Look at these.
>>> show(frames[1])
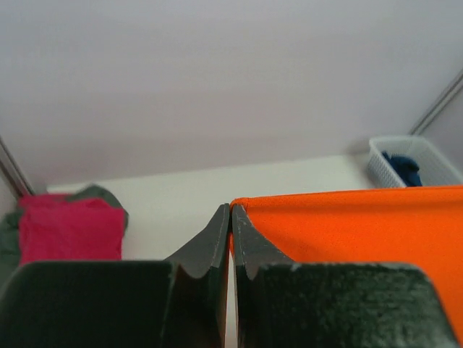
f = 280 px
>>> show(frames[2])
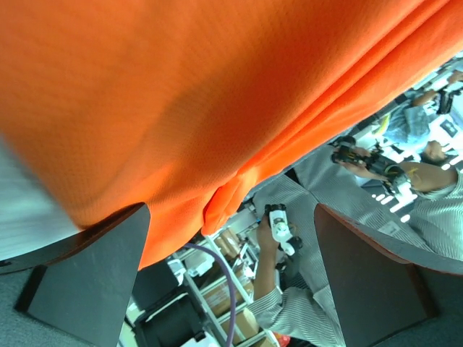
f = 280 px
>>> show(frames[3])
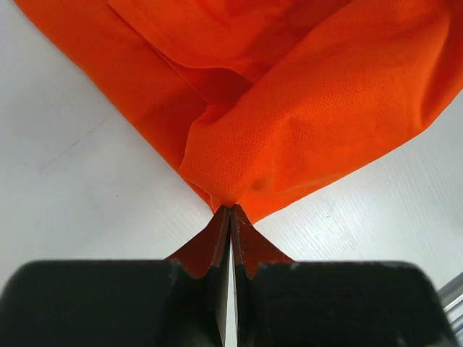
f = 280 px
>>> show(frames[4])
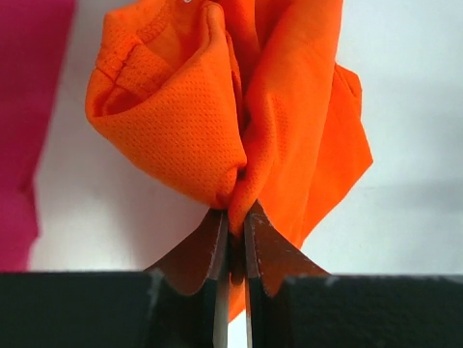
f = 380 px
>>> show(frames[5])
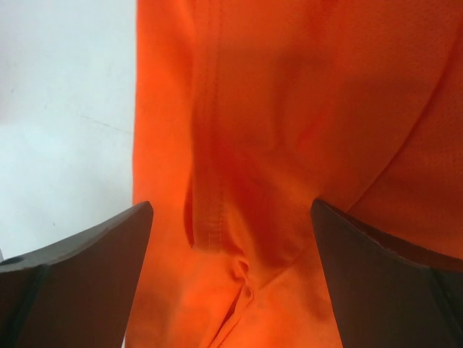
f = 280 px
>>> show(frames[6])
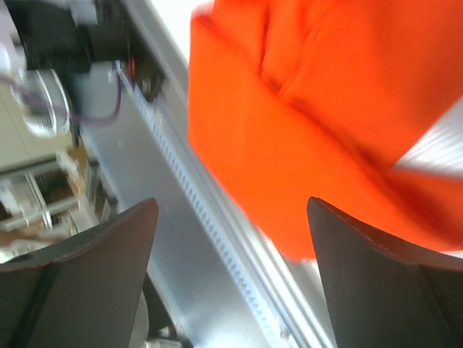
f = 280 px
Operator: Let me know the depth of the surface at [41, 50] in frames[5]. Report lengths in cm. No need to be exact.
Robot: 26 centimeters
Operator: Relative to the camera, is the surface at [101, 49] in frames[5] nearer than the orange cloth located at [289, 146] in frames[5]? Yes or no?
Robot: no
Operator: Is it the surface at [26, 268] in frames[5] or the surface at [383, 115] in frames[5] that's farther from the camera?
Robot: the surface at [383, 115] in frames[5]
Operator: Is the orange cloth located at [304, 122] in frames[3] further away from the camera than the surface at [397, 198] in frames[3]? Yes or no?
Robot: no
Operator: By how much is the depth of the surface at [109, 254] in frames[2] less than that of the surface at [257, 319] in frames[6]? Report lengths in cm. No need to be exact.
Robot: 30 centimeters
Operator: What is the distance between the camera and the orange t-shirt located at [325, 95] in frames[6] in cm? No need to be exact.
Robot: 21 centimeters
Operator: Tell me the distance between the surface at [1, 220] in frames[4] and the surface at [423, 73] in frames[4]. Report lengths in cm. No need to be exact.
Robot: 35 centimeters
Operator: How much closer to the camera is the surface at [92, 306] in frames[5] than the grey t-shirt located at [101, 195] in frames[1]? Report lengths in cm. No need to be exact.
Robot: 55 centimeters
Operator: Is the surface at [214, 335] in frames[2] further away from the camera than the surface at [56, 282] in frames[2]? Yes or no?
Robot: yes
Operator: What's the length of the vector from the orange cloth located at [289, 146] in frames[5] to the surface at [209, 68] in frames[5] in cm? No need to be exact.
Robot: 6 centimeters
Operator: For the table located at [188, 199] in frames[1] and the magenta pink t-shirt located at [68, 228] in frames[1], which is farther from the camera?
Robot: the table
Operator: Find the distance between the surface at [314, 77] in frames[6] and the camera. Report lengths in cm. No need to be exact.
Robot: 21 centimeters
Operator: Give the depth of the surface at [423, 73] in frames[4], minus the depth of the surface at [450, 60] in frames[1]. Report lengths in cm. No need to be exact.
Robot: -43 centimeters
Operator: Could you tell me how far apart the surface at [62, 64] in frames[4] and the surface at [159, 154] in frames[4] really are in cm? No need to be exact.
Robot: 13 centimeters
